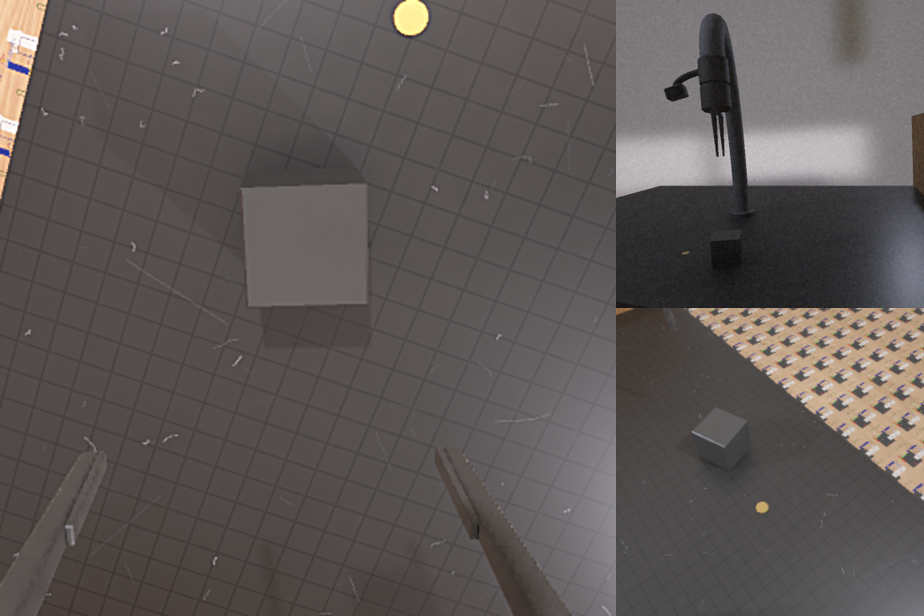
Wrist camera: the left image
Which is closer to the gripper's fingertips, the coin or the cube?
The cube.
